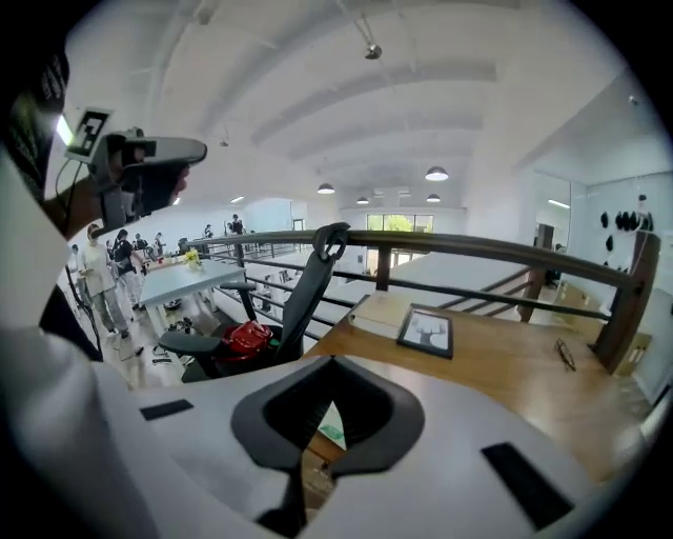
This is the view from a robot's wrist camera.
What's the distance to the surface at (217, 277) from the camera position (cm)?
99 centimetres
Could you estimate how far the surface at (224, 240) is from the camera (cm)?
150 centimetres
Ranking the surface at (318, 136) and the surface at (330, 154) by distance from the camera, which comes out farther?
the surface at (330, 154)
